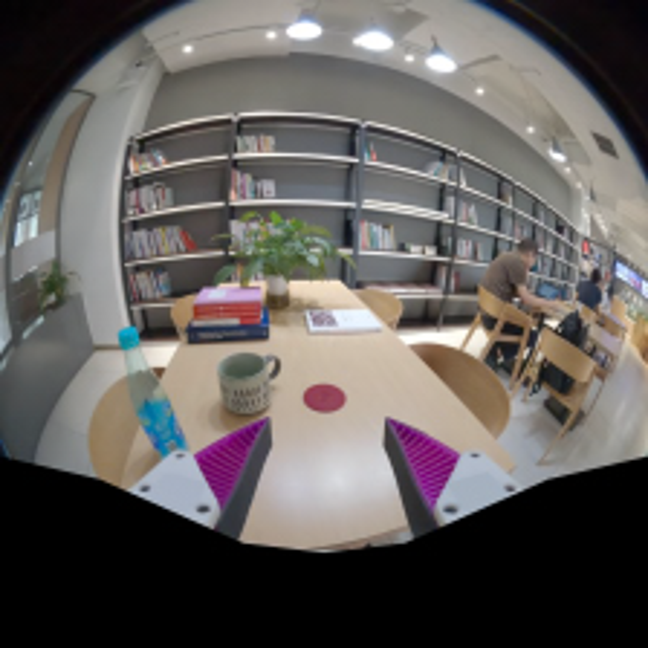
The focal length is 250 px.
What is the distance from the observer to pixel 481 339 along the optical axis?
240.5 centimetres

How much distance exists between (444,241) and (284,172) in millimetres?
1792

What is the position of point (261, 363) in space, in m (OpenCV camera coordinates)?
(-0.123, 0.077, 0.476)

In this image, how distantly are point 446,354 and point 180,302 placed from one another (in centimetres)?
110.7

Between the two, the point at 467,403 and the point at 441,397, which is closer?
the point at 441,397

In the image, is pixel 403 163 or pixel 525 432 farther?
pixel 403 163

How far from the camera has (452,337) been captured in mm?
2523

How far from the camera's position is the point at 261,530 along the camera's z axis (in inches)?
9.29

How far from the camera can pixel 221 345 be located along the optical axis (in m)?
0.679

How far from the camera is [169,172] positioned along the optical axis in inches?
64.50

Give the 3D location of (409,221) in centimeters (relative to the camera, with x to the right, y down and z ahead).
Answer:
(86.5, -104.8, 235.4)

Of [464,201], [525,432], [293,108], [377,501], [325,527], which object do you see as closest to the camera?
[325,527]

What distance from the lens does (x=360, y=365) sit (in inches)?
24.68

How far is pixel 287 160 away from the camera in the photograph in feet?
6.138

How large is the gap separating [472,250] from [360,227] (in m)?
1.458

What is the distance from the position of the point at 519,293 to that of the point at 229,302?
1.847m

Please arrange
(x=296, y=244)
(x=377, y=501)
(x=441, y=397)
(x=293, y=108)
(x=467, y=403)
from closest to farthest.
(x=377, y=501) → (x=441, y=397) → (x=467, y=403) → (x=296, y=244) → (x=293, y=108)

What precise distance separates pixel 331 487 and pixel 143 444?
342mm

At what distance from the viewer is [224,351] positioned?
65.5cm

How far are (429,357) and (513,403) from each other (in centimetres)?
139.3

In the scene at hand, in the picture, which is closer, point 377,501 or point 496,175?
point 377,501

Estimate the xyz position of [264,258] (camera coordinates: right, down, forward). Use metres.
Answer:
(-0.205, -0.217, 0.821)

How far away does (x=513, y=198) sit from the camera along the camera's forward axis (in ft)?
7.381
